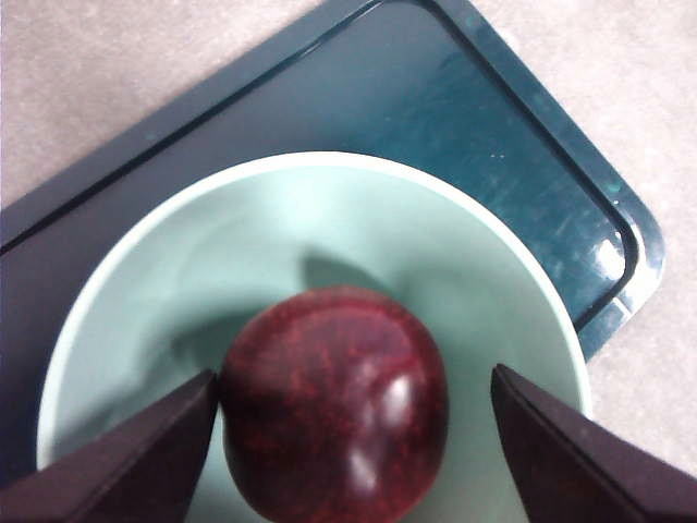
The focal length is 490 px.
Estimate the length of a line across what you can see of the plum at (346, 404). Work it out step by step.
Physical size: about 5.2 cm
Edges: (221, 404), (448, 404)
Size in the image = 448 - 221 = 227 px
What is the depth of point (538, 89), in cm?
19.9
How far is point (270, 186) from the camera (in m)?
0.126
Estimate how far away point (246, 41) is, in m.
0.189
